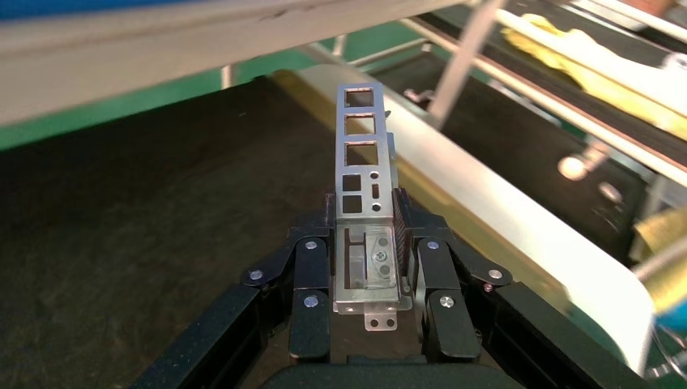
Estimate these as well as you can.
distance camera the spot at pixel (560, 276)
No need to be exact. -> 0.44 metres
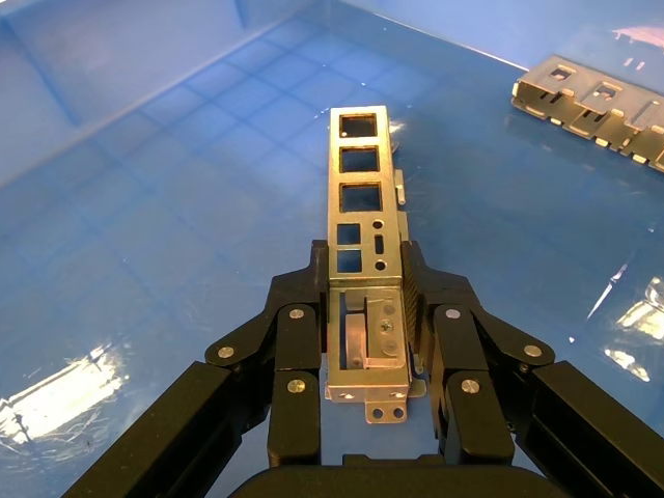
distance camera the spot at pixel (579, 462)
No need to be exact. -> 0.09 metres
